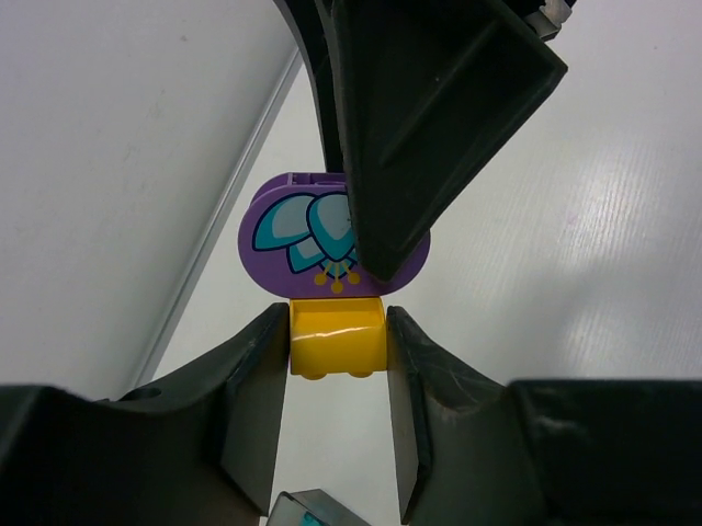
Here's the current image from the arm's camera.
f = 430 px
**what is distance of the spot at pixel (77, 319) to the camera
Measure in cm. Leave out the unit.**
54.2

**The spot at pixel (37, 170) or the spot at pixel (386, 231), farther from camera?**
spot at pixel (37, 170)

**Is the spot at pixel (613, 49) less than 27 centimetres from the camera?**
no

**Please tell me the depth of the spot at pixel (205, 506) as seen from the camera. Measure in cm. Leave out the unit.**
7.2

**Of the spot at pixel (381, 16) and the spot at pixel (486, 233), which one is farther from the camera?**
spot at pixel (486, 233)

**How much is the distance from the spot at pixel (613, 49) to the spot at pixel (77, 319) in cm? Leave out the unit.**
69.6

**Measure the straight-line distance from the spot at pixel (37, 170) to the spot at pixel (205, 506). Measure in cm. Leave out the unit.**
53.8

